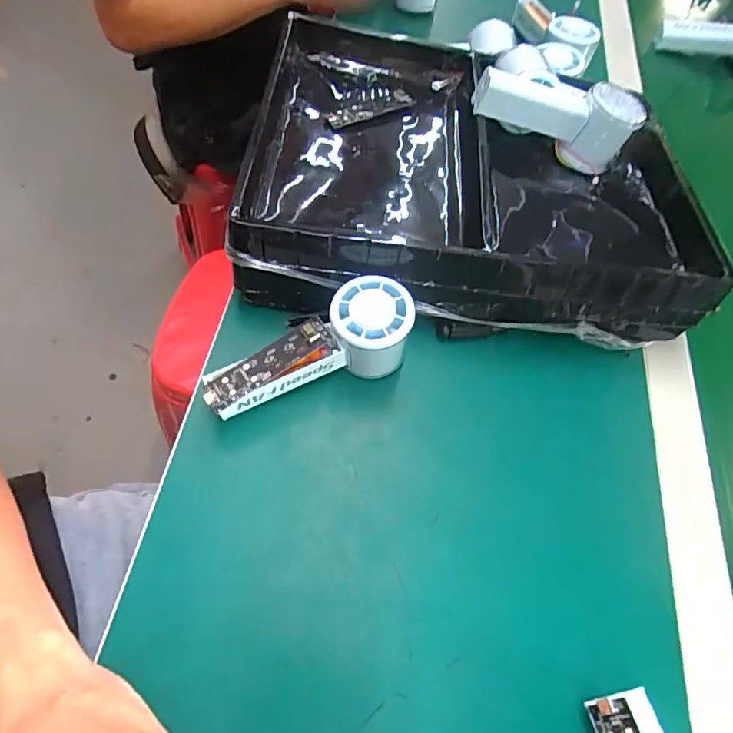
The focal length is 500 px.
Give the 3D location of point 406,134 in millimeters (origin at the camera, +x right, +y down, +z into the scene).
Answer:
(37, -217, 468)

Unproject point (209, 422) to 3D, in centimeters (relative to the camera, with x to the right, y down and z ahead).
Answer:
(-10.9, 3.9, 34.7)

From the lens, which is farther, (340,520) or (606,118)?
(606,118)

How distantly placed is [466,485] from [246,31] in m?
0.620

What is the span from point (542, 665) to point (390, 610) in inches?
3.96

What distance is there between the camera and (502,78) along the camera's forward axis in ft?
1.430

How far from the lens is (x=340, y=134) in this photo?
45.7cm

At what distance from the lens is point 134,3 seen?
1.951ft

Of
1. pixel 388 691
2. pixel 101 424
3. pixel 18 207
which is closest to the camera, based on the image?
pixel 388 691

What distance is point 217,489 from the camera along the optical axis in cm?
33.3

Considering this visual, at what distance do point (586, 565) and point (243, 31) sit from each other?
2.284ft

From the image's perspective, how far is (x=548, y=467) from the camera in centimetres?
36.4

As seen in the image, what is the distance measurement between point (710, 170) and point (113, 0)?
2.773 feet

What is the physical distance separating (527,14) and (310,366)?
23.27 inches

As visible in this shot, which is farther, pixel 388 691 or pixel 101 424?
pixel 101 424

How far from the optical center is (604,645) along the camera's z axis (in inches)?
12.55

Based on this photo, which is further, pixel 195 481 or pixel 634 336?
pixel 634 336

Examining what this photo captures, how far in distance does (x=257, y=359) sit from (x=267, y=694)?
0.208m

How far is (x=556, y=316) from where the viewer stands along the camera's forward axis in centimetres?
39.2

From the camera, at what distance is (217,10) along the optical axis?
662 mm

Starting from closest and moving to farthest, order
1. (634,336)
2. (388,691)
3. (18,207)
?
(388,691) < (634,336) < (18,207)

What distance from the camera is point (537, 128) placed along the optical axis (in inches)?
18.07

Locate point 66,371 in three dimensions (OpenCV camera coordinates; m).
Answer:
(-0.682, 0.011, 1.136)
